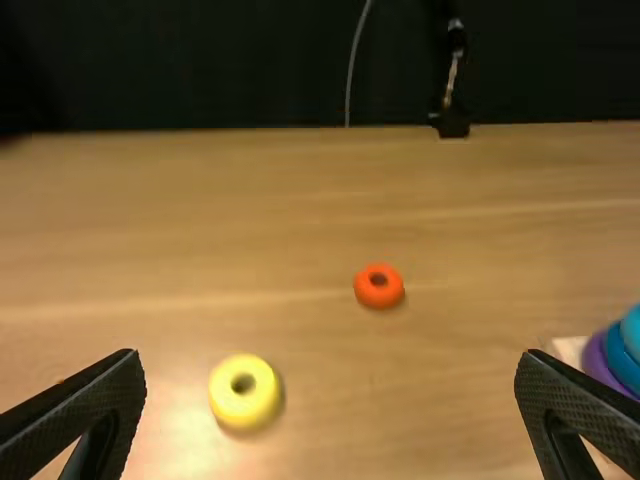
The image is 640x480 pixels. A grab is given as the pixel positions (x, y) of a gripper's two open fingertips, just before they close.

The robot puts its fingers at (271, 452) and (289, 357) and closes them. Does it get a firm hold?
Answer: No

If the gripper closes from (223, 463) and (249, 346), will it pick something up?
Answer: Yes

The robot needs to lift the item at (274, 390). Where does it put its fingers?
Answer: [[197, 415], [293, 383]]

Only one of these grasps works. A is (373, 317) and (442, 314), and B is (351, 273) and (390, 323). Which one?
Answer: B

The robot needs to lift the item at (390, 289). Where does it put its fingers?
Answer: [[342, 287], [414, 299]]

